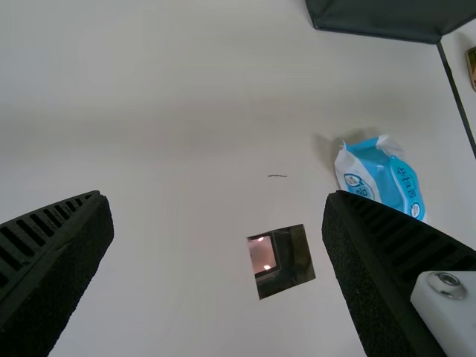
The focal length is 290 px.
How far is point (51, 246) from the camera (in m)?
0.083
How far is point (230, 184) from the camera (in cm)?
29.0
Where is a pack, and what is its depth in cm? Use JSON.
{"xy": [383, 178], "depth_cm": 29.8}
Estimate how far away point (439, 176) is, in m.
0.429
